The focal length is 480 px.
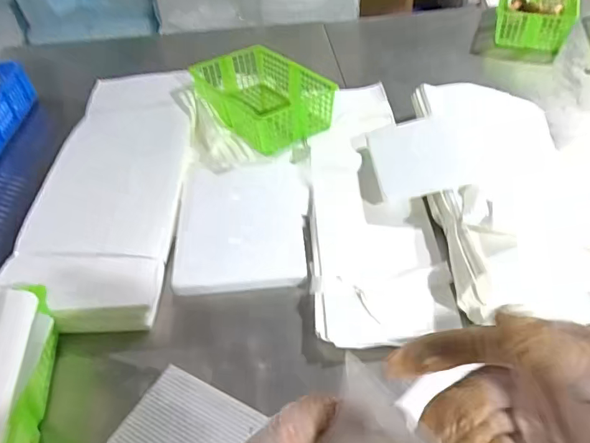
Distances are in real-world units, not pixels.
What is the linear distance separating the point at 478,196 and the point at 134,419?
2.105 feet

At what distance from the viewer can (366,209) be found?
3.030ft

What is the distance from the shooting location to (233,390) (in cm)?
70.1

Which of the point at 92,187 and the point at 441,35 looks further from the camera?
the point at 441,35

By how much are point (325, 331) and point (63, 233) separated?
1.704ft

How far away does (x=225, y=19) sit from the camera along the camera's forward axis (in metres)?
2.200

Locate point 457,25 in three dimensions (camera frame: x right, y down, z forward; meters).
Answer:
(0.528, -0.635, 1.561)

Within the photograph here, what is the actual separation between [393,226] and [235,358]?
369mm

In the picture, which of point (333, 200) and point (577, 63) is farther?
point (577, 63)

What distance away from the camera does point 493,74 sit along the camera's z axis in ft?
4.433

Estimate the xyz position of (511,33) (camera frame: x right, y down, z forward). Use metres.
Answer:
(0.625, -0.543, 1.387)

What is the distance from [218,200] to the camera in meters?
0.953

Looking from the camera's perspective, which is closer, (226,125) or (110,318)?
(110,318)

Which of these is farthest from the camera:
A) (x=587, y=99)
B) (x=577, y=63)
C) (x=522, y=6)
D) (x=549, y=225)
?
(x=522, y=6)

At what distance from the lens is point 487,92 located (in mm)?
1137

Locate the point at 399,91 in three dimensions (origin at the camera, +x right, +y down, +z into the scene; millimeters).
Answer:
(300, -376, 1387)

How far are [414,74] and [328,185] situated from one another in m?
0.582

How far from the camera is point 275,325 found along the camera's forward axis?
75.7 cm

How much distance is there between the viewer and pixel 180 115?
3.725 feet

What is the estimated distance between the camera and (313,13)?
220.8 centimetres

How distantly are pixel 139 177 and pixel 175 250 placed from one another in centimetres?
22.7

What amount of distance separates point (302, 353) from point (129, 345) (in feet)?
0.915

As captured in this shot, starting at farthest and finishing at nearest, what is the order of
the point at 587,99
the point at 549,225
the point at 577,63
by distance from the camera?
the point at 577,63
the point at 587,99
the point at 549,225
